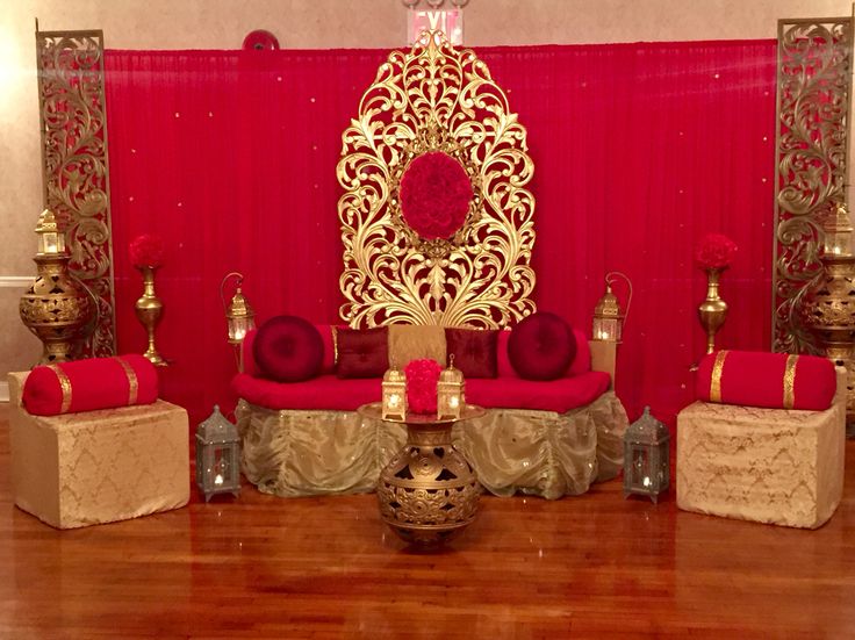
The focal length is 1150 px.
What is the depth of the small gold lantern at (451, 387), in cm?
403.1
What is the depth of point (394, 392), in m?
4.059
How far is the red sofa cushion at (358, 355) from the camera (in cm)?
530.1
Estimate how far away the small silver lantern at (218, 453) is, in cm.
475.8
